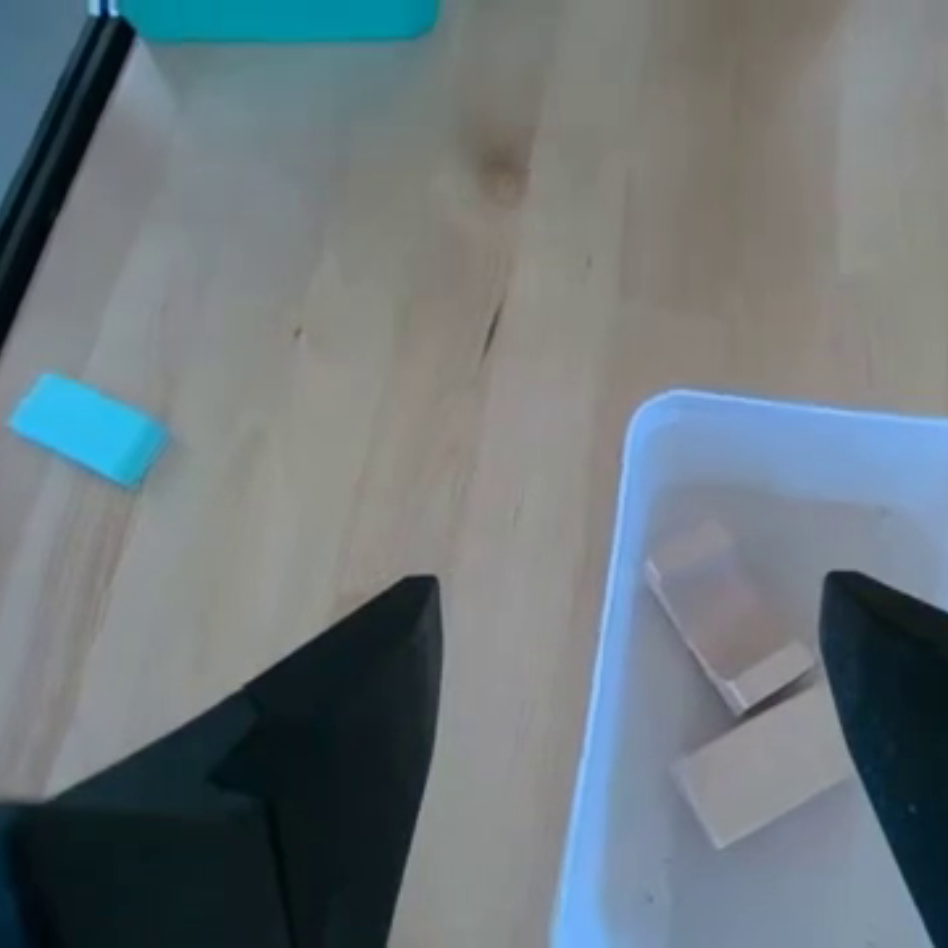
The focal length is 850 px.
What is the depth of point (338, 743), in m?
0.07
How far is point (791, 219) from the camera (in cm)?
38.6
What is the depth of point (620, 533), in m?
0.32
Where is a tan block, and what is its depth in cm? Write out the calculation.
Position in the image: (775, 762)
Opposite edges: (744, 722), (793, 806)
Size in pixels = √((793 − 744)² + (806 − 722)²) = 97 px
Actual size ≈ 3.4 cm
Distance from the camera = focal length × actual size / size in pixels = 850 × 3.4 / 97 = 29.8 cm
